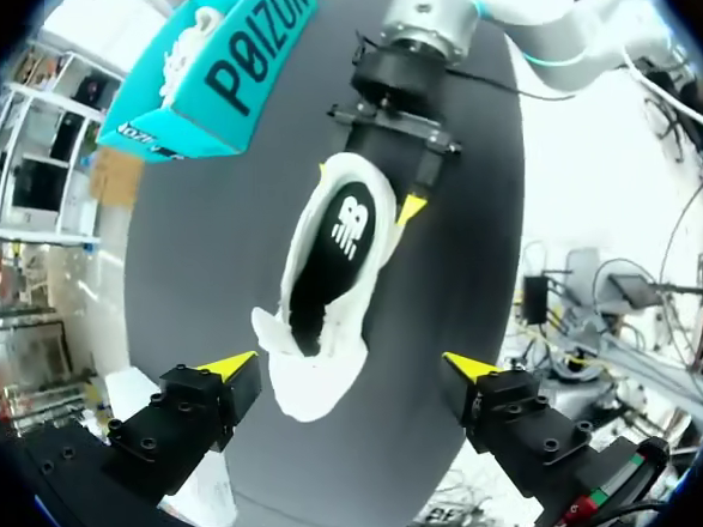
Prompt: Please report the distance between the lens and point x=146, y=185. Measure in cm. No need to be exact. Answer in JSON.
Response: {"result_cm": 38}

Prompt: Can you measure point x=334, y=144 to point x=419, y=381, in cm? No need to be exact. Answer in JSON.
Response: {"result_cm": 32}

Prompt: Say the depth of point x=260, y=400. Measure in cm. No need to be exact. Answer in JSON.
Response: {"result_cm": 32}

Prompt: Camera distance of point x=334, y=144, in cm? No need to be exact. Answer in JSON.
Response: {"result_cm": 30}

